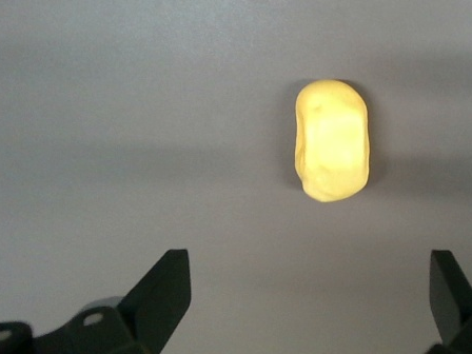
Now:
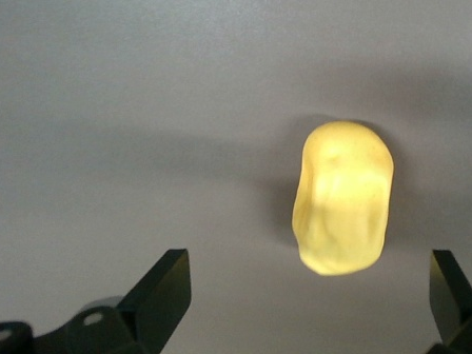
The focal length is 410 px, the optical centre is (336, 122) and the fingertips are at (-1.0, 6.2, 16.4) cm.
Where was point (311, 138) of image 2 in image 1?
[300, 95]
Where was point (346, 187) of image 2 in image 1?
[329, 127]
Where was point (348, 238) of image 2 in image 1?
[337, 167]
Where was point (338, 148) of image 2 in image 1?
[320, 98]
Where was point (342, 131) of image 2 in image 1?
[322, 86]
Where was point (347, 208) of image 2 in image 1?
[332, 143]
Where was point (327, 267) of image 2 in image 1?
[324, 193]
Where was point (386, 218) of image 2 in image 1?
[366, 148]
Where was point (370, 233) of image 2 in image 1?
[354, 161]
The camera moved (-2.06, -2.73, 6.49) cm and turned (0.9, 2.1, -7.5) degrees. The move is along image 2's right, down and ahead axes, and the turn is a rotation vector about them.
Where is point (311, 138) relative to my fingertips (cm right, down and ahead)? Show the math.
Match in image 1: (300, 95)
Lens distortion: small
With the camera's turn undone = (300, 95) rotated by (-0.9, -2.1, 7.5) degrees = (288, 96)
Shift in y = 96 - 138 = -42 px
Pixels from centre = 96 - 122 = -26 px
Depth = (focal length · move down - pixels from centre · move ahead) / shift = (410 · (-2.73) - (-26) · 6.49) / (-42) = (-1119.3 - (-168.74)) / (-42) = -950.56 / (-42) = 22.6 cm
Right of the camera = (x - centre x) · depth / focal length = (311 - 336) · 22.6 / 410 = -1.4 cm
Down from the camera = (y - centre y) · depth / focal length = (138 - 122) · 22.6 / 410 = 0.9 cm
From the fingertips = (right, down, depth) - fingertips = (-1.4, 0.9, 22.6) - (-1.0, 6.2, 16.4) = (-0.4, -5.3, 6.2) cm
Would closing now pinch that exact spot? no
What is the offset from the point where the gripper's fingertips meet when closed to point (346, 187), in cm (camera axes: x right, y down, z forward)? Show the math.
Match in image 1: (329, 127)
Lens distortion: small
With the camera's turn undone = (329, 127) rotated by (-0.9, -2.1, 7.5) degrees = (313, 131)
Shift in y = 131 - 187 = -56 px
Pixels from centre = 131 - 122 = 9 px
Depth = (focal length · move down - pixels from centre · move ahead) / shift = (410 · (-2.73) - 9 · 6.49) / (-56) = (-1119.3 - 58.41) / (-56) = -1177.71 / (-56) = 21.0 cm
Right of the camera = (x - centre x) · depth / focal length = (346 - 336) · 21.0 / 410 = 0.5 cm
Down from the camera = (y - centre y) · depth / focal length = (187 - 122) · 21.0 / 410 = 3.3 cm
From the fingertips = (right, down, depth) - fingertips = (0.5, 3.3, 21.0) - (-1.0, 6.2, 16.4) = (1.5, -2.9, 4.6) cm
Would closing now pinch that exact spot? no
